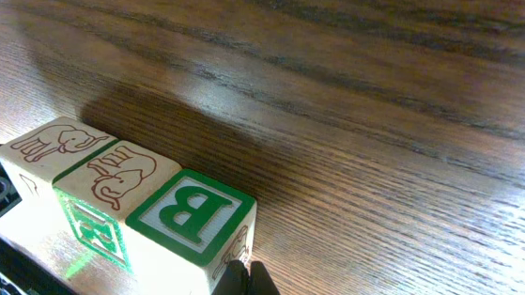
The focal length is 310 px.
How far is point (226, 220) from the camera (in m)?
0.089
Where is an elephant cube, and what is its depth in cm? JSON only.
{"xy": [106, 188], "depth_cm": 9.5}
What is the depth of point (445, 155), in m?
0.061
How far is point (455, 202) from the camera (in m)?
0.066
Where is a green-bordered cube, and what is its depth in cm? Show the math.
Position in the image: (195, 217)
Edge pixels: (159, 190), (229, 260)
Span in the image = sqrt((229 - 159)^2 + (260 - 190)^2) = 99 px
Real span ≈ 3.1 cm
Depth = focal length * real span / span in the image = 310 * 3.1 / 99 = 9.7 cm
